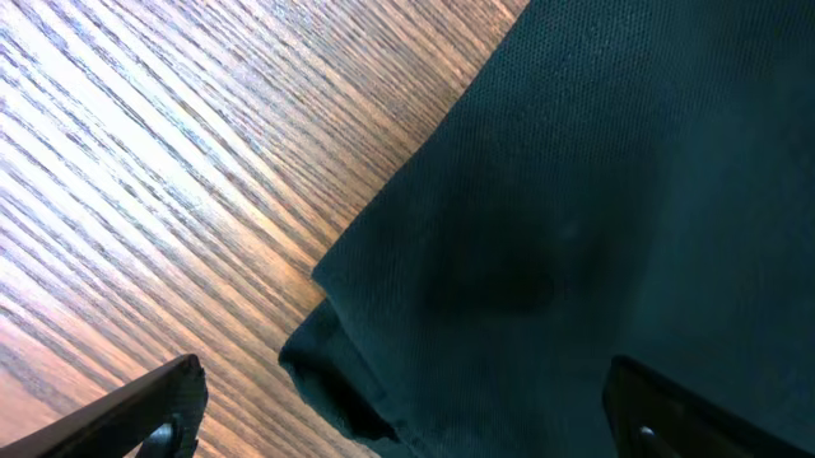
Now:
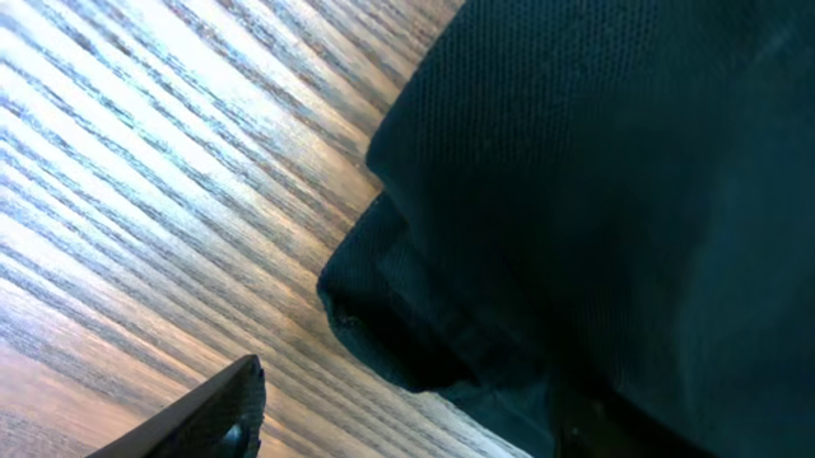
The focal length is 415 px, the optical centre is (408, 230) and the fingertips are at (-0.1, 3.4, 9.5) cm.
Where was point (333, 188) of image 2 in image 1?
[291, 294]
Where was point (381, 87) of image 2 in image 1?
[328, 234]
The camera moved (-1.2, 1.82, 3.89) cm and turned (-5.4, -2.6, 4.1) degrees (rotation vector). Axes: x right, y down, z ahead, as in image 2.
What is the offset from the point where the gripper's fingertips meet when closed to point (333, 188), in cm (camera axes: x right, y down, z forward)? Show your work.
Same point in image 1: (291, 294)
Lens distortion: small
With the camera's turn undone = (291, 294) rotated by (5.4, 2.6, -4.1) degrees = (316, 261)
Parallax in y = 261 - 188 = 73 px
Pixels from centre = 261 - 230 = 31 px
Depth = (focal length * move down - pixels from centre * move ahead) / parallax = (415 * 1.82 - 31 * 3.89) / 73 = (755.3 - 120.59) / 73 = 634.71 / 73 = 8.7 cm
Right of the camera = (x - centre x) * depth / focal length = (333 - 408) * 8.7 / 415 = -1.6 cm
Down from the camera = (y - centre y) * depth / focal length = (188 - 230) * 8.7 / 415 = -0.9 cm
Offset = (right, down, depth) - fingertips = (-1.6, -0.9, 8.7) - (-0.1, 3.4, 9.5) = (-1.5, -4.3, -0.8) cm
Between the fingers? no
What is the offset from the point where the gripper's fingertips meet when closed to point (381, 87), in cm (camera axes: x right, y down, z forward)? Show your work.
Same point in image 1: (328, 234)
Lens distortion: small
With the camera's turn undone = (328, 234) rotated by (5.4, 2.6, -4.1) degrees = (346, 200)
Parallax in y = 200 - 87 = 113 px
Pixels from centre = 200 - 230 = -30 px
Depth = (focal length * move down - pixels from centre * move ahead) / parallax = (415 * 1.82 - (-30) * 3.89) / 113 = (755.3 - (-116.7)) / 113 = 872 / 113 = 7.7 cm
Right of the camera = (x - centre x) * depth / focal length = (381 - 408) * 7.7 / 415 = -0.5 cm
Down from the camera = (y - centre y) * depth / focal length = (87 - 230) * 7.7 / 415 = -2.7 cm
Offset = (right, down, depth) - fingertips = (-0.5, -2.7, 7.7) - (-0.1, 3.4, 9.5) = (-0.4, -6.1, -1.8) cm
Between the fingers? no
